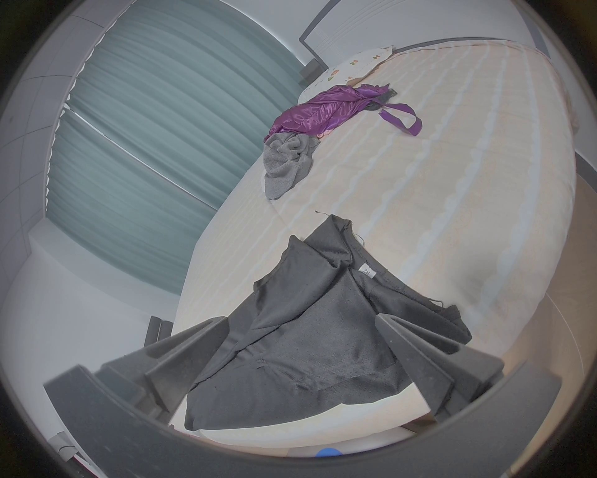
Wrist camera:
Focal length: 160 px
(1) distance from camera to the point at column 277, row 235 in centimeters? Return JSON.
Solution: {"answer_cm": 36}
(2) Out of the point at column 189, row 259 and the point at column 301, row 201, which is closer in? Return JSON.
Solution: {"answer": "point at column 301, row 201"}
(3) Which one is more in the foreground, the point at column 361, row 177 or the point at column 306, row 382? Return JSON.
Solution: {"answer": "point at column 306, row 382"}
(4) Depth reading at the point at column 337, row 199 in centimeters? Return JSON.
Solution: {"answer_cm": 27}
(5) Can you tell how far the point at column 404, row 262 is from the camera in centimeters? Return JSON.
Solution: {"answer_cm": 15}
